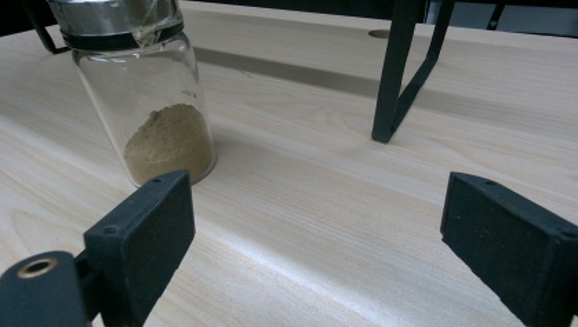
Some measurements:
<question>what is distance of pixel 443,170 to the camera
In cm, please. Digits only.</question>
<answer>22.0</answer>
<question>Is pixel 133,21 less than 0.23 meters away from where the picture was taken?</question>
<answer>yes</answer>
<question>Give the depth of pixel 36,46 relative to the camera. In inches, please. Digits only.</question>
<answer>20.3</answer>
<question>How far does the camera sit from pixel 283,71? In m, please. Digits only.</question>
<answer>0.386</answer>
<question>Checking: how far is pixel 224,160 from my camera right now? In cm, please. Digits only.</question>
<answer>23.8</answer>
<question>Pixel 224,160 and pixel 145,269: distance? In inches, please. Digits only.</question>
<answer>7.0</answer>
